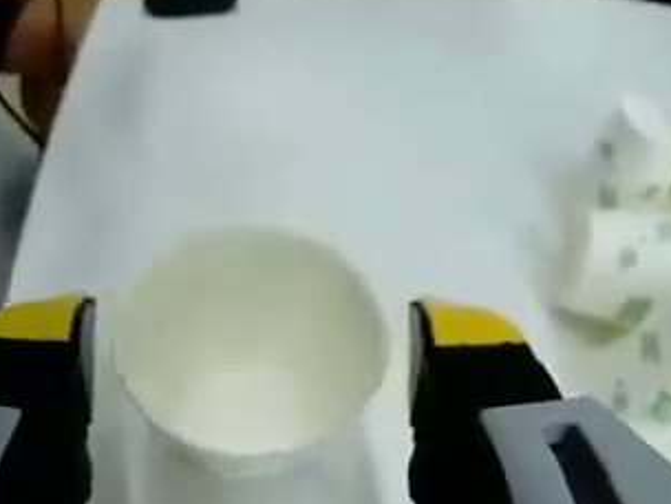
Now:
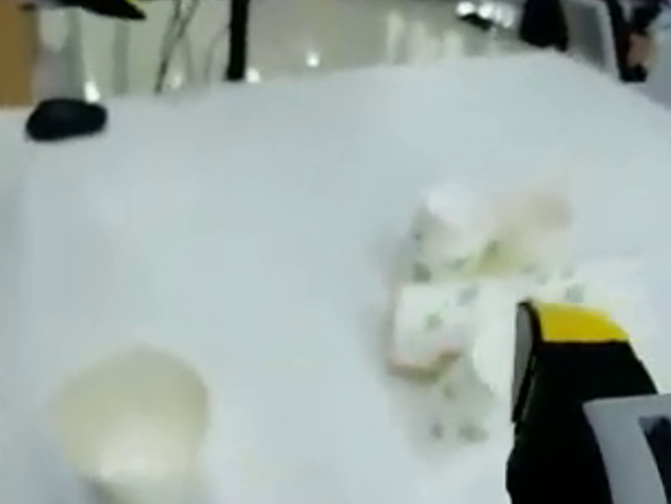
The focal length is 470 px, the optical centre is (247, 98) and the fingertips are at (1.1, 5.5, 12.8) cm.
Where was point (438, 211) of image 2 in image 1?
[636, 123]
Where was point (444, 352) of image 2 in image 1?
[632, 299]
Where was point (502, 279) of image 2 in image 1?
out of view
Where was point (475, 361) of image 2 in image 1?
out of view
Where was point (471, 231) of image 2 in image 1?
[667, 155]
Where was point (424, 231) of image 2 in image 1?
[618, 143]
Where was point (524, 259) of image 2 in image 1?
out of view
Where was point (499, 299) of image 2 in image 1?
out of view
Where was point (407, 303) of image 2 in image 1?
[597, 231]
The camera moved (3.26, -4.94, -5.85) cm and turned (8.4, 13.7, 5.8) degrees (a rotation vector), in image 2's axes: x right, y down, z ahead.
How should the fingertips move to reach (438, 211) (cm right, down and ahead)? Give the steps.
Match in image 1: (636, 123)
Lens distortion: too large to triangulate
Estimated depth ≈ 28.5 cm
Right of the camera ≈ 12.6 cm
Down from the camera ≈ 7.4 cm
Offset = (right, down, depth) − fingertips = (12.6, 7.4, 28.5) − (1.1, 5.5, 12.8) = (11.5, 1.9, 15.7) cm
Between the fingers? no
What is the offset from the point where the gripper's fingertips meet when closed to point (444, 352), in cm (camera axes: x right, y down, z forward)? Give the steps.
Match in image 1: (632, 299)
Lens distortion: too large to triangulate
Estimated depth ≈ 22.2 cm
Right of the camera ≈ 11.3 cm
Down from the camera ≈ 14.5 cm
Offset = (right, down, depth) − fingertips = (11.3, 14.5, 22.2) − (1.1, 5.5, 12.8) = (10.2, 9.0, 9.4) cm
Between the fingers? no
